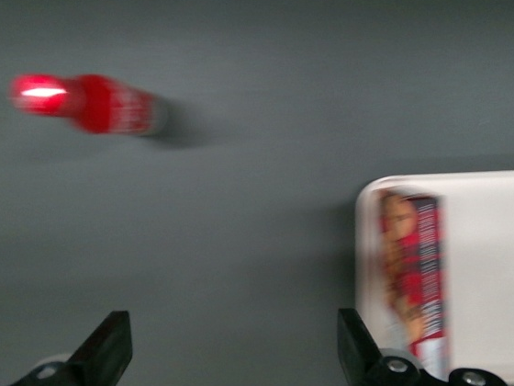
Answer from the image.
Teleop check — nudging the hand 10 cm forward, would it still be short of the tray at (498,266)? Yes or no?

Yes

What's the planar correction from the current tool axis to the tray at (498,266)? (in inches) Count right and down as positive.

(+12.1, +3.0)

